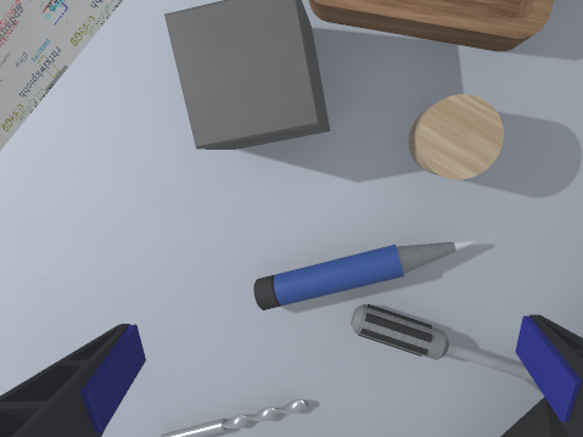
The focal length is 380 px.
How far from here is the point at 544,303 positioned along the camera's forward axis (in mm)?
178

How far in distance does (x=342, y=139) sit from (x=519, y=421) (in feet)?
0.577

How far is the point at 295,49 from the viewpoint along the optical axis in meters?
0.133

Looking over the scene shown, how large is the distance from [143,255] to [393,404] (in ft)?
0.519

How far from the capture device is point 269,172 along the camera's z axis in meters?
0.192

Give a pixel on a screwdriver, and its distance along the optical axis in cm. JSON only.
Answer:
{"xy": [420, 339], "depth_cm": 17.8}

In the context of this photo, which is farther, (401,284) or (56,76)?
(56,76)

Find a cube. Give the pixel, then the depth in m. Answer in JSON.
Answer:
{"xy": [248, 69], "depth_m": 0.137}

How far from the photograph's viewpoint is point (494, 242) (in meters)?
0.178

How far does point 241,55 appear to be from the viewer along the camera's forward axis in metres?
0.137

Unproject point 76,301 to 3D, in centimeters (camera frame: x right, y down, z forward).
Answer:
(-11.9, 4.6, 22.4)

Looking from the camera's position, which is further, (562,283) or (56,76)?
(56,76)

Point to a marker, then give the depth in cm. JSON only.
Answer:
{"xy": [348, 273], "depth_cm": 17.7}

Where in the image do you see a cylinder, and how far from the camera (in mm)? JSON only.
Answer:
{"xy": [457, 136], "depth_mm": 145}

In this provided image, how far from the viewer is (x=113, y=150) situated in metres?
0.204

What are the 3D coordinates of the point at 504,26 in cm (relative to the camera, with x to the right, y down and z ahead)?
(8.5, -7.7, 14.3)

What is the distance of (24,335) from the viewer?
0.767 ft

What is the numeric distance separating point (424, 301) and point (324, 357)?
62mm

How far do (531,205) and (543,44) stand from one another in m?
0.073

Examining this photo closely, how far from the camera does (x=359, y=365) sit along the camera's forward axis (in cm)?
20.2

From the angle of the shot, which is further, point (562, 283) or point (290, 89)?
point (562, 283)
